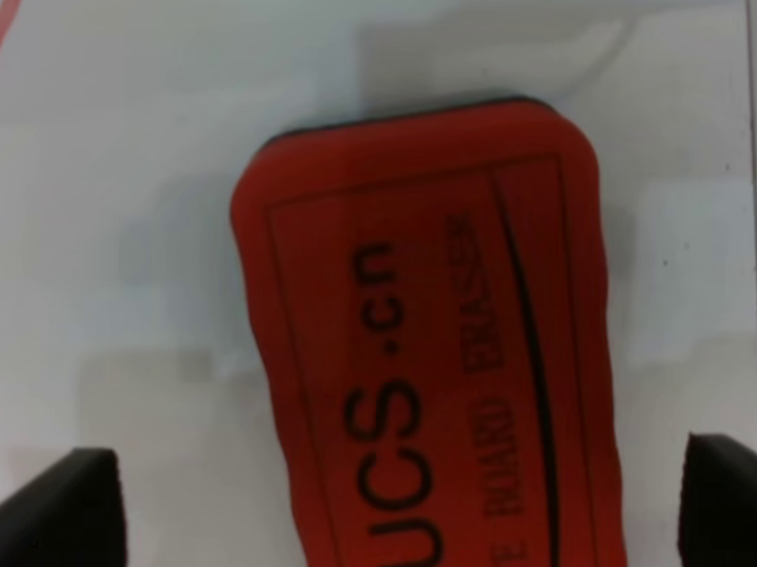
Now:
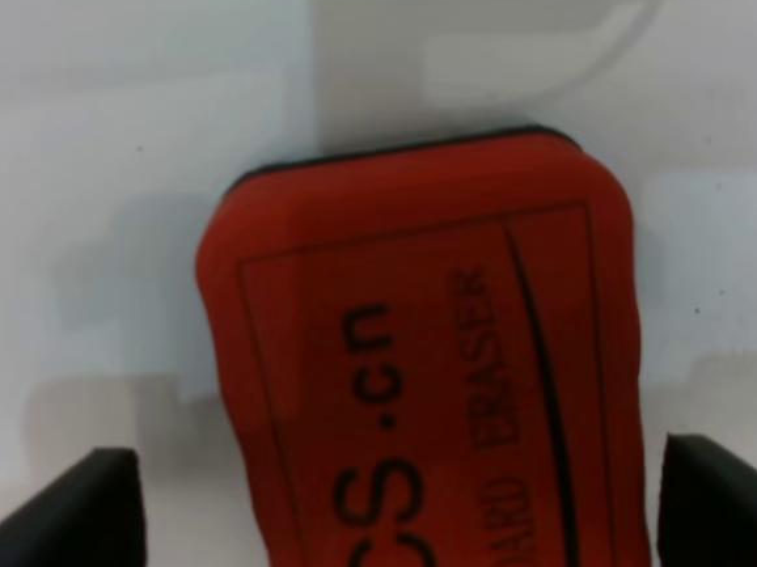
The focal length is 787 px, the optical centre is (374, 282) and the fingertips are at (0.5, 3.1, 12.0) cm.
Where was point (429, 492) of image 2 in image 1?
[426, 411]
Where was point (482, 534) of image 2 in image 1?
[472, 450]
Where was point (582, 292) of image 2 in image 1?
[555, 237]
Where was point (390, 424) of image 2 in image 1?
[393, 350]
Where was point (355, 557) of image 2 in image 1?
[362, 469]
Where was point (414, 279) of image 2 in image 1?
[413, 225]
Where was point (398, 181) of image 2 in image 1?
[403, 141]
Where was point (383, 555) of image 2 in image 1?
[386, 468]
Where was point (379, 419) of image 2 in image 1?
[383, 345]
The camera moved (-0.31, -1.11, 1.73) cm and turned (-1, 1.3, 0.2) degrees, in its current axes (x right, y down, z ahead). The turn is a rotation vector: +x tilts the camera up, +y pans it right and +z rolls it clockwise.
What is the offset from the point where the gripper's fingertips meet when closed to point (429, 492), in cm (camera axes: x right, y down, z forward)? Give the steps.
In image 1: (426, 411)
Lens distortion: small
With the camera's turn undone = (426, 411) rotated by (1, -1.3, -0.2) degrees = (408, 397)
Shift in y = 397 − 492 = -95 px
Pixels from centre = 397 − 282 = 115 px
Depth = (focal length × move down − pixels from centre × move ahead) ÷ shift = (787 × (-1.11) − 115 × 1.73) ÷ (-95) = (-873.57 − 198.95) ÷ (-95) = -1072.52 ÷ (-95) = 11.3 cm
Right of the camera = (x − centre x) × depth ÷ focal length = (429 − 374) × 11.3 ÷ 787 = 0.8 cm
Down from the camera = (y − centre y) × depth ÷ focal length = (492 − 282) × 11.3 ÷ 787 = 3.0 cm
From the fingertips = (right, down, depth) − fingertips = (0.8, 3.0, 11.3) − (0.5, 3.1, 12.0) = (0.3, -0.1, -0.7) cm
Between the fingers? yes
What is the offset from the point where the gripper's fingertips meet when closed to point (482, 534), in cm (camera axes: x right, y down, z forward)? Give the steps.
In image 1: (472, 450)
Lens distortion: small
With the camera's turn undone = (472, 450) rotated by (1, -1.3, -0.2) degrees = (454, 435)
Shift in y = 435 − 534 = -99 px
Pixels from centre = 435 − 282 = 153 px
Depth = (focal length × move down − pixels from centre × move ahead) ÷ shift = (787 × (-1.11) − 153 × 1.73) ÷ (-99) = (-873.57 − 264.69) ÷ (-99) = -1138.26 ÷ (-99) = 11.5 cm
Right of the camera = (x − centre x) × depth ÷ focal length = (482 − 374) × 11.5 ÷ 787 = 1.6 cm
Down from the camera = (y − centre y) × depth ÷ focal length = (534 − 282) × 11.5 ÷ 787 = 3.7 cm
From the fingertips = (right, down, depth) − fingertips = (1.6, 3.7, 11.5) − (0.5, 3.1, 12.0) = (1.1, 0.6, -0.5) cm
Between the fingers? yes
